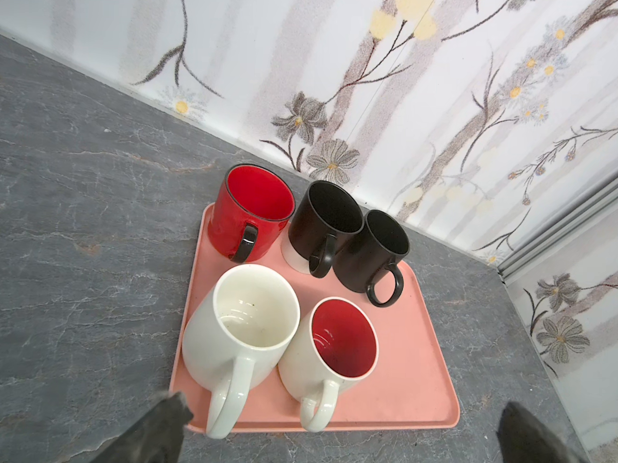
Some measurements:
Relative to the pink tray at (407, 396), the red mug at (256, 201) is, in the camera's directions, 20 cm left, 24 cm up and 1 cm back.
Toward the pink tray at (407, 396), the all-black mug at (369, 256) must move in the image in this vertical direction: down.
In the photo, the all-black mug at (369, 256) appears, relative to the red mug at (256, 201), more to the right.
